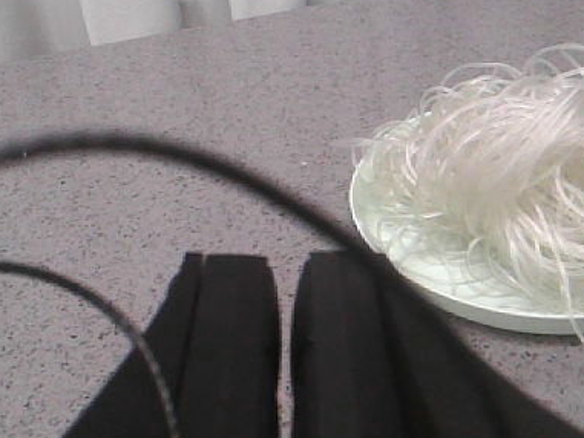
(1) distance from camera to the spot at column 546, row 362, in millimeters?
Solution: Roughly 319 mm.
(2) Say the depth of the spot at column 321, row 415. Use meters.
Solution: Roughly 0.086 m.
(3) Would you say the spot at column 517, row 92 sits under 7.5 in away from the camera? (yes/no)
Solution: No.
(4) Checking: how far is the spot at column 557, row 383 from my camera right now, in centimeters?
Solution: Roughly 31.0 cm.
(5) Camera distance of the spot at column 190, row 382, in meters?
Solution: Roughly 0.087 m.
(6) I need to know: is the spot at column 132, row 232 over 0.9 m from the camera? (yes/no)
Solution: No.
